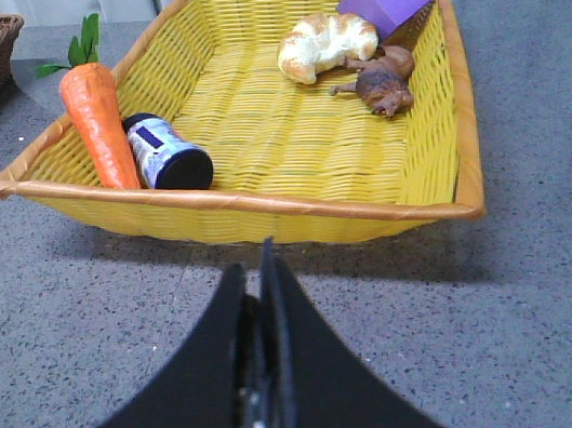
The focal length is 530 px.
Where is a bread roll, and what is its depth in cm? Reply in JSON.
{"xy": [323, 39], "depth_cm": 51.2}
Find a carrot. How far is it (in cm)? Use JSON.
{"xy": [89, 84], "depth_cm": 39.1}
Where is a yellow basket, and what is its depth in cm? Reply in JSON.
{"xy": [311, 168], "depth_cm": 41.5}
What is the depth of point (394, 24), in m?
0.500
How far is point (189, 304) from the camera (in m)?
0.321
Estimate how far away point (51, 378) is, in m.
0.289
